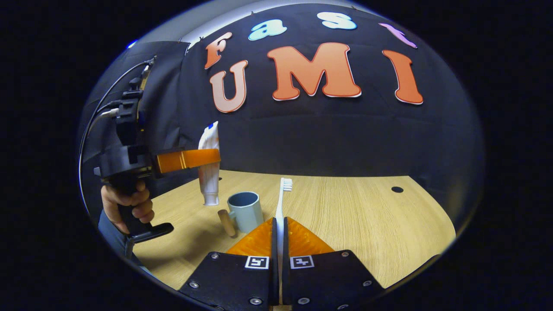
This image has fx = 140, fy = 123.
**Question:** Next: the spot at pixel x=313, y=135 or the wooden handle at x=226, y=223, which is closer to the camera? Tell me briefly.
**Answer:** It's the wooden handle at x=226, y=223.

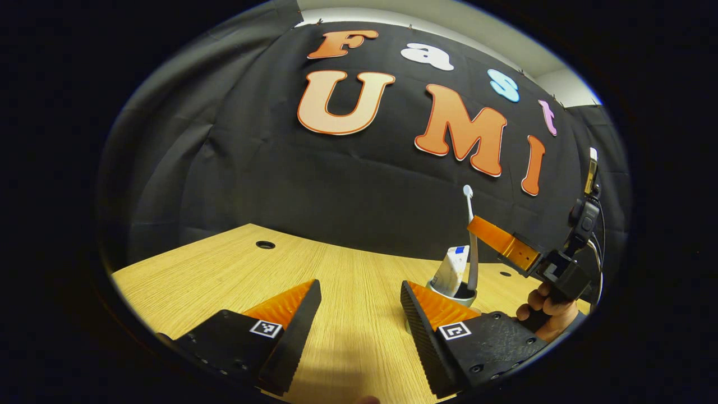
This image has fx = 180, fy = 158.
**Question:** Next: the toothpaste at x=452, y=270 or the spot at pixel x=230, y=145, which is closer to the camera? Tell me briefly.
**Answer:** It's the toothpaste at x=452, y=270.

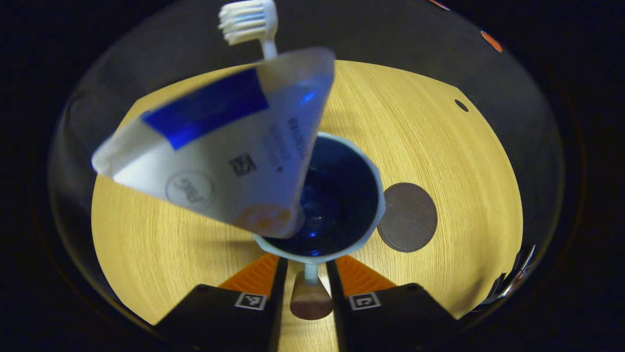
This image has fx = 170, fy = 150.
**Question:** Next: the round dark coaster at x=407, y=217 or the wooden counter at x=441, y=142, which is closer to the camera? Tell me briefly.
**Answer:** It's the round dark coaster.

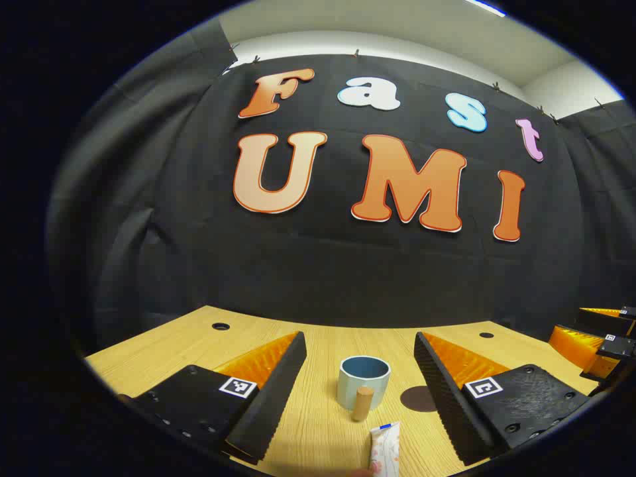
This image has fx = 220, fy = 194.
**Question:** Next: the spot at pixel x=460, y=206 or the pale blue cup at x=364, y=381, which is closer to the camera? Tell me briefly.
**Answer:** It's the pale blue cup at x=364, y=381.

